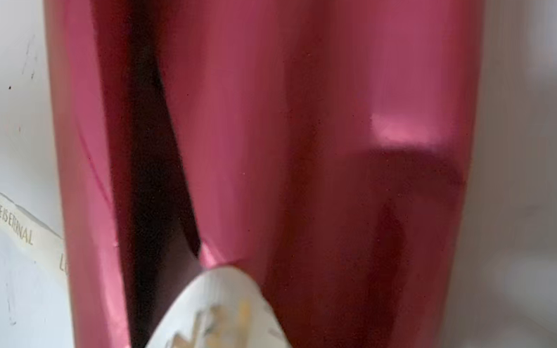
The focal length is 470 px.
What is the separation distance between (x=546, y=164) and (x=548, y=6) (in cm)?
3.2

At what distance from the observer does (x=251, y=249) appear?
95 millimetres

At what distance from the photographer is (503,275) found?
0.110m

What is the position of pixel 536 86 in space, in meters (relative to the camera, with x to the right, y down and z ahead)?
(0.057, -0.019, 0.104)

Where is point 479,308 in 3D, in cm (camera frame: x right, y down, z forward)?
(4.7, 2.9, 11.4)

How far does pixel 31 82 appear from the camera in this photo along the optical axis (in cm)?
36.3

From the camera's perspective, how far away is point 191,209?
10.1 cm

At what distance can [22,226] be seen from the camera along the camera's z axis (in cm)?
35.1

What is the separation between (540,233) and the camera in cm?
10.4

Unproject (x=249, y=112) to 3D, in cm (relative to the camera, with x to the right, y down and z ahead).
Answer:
(-0.6, -1.2, 9.4)

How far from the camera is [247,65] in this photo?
0.306 ft

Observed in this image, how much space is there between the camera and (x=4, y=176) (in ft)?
1.283

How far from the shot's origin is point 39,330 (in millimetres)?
312
